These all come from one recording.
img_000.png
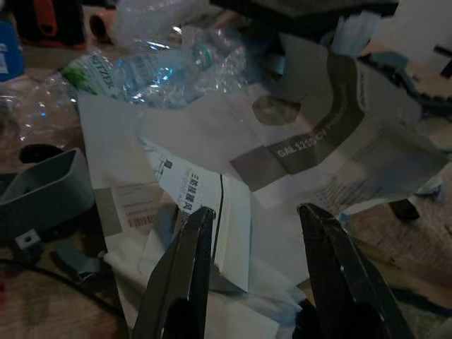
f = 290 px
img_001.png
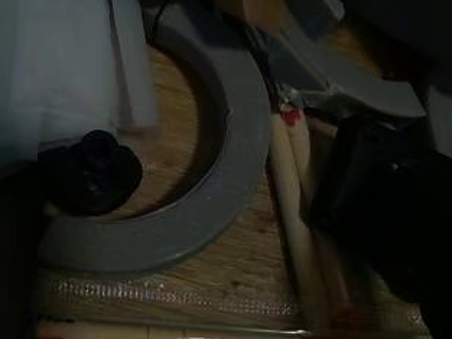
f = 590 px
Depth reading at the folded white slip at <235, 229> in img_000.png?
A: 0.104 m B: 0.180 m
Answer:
B
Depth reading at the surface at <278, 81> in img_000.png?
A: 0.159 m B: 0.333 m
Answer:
B
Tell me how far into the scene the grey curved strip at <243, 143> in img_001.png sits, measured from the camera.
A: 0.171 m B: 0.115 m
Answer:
B
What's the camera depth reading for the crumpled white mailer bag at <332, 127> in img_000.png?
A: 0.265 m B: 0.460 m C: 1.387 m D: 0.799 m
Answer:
A
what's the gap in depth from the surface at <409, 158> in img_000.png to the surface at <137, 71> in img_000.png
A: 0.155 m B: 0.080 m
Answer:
B
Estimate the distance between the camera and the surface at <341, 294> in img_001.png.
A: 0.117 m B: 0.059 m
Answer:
A
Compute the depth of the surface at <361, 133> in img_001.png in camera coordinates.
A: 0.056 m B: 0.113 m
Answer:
B
